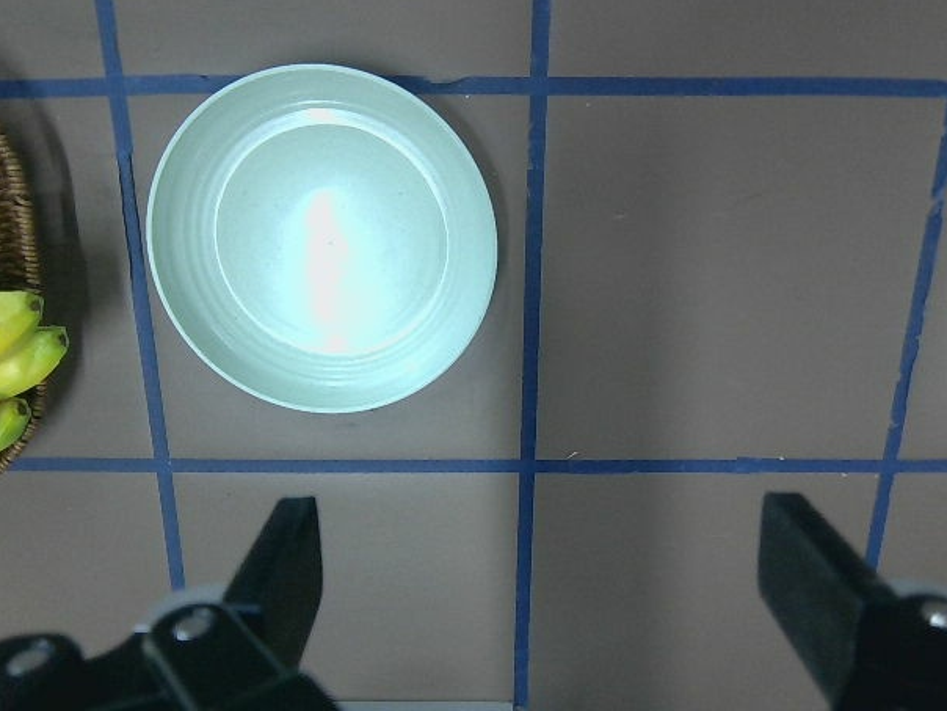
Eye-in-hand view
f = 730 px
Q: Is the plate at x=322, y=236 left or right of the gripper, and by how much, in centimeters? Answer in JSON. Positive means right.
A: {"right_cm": -11.5}
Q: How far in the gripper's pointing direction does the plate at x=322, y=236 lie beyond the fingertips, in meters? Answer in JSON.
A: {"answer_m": 0.285}
